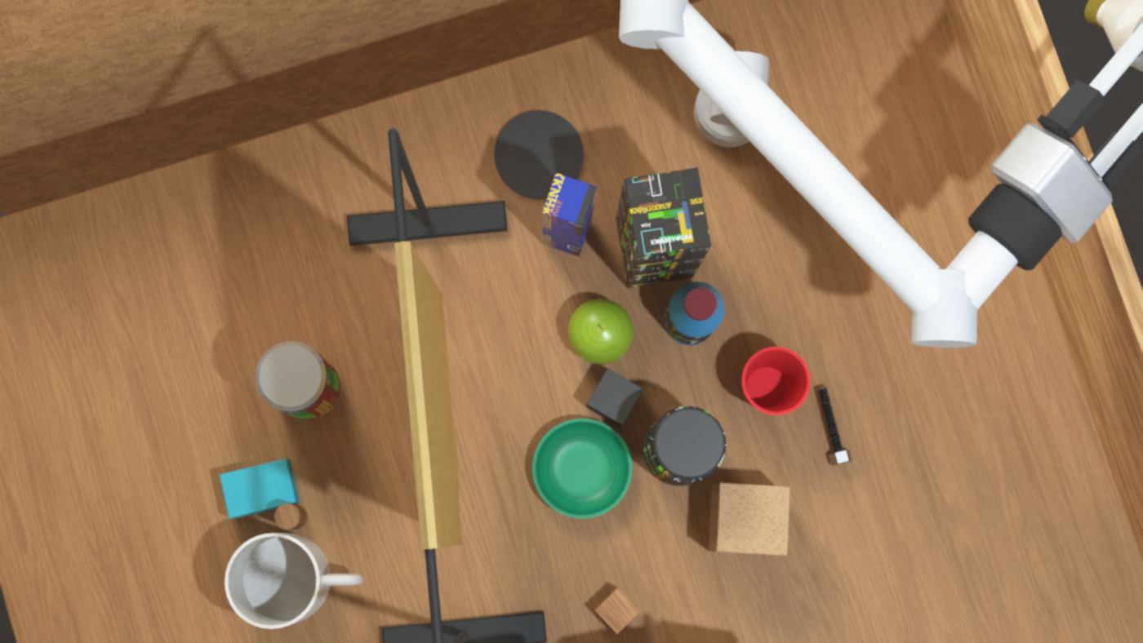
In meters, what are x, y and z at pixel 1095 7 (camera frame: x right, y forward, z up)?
(0.460, 1.529, 0.275)

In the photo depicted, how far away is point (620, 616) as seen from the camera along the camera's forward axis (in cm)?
169.2

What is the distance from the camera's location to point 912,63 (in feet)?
5.890

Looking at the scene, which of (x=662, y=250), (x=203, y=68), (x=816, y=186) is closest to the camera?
(x=816, y=186)

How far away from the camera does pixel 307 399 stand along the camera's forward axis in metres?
1.622

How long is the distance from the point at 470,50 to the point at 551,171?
47.2 cm

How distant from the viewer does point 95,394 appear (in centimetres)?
174.2

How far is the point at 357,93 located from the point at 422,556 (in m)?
0.727

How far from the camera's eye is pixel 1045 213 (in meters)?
1.458

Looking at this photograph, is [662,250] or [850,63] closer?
[662,250]

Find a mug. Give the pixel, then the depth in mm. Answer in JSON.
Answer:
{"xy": [280, 579], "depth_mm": 1718}

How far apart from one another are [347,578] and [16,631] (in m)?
0.343

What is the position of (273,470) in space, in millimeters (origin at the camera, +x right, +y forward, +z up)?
(-292, 1705, -146)

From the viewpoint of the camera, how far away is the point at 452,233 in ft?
5.760

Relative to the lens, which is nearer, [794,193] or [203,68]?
[794,193]

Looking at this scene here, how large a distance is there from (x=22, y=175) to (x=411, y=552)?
75.0 centimetres

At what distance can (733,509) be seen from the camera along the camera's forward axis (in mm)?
1652

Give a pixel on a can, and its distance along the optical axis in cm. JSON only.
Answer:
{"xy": [297, 380], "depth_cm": 162.4}

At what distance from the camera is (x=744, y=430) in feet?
5.732
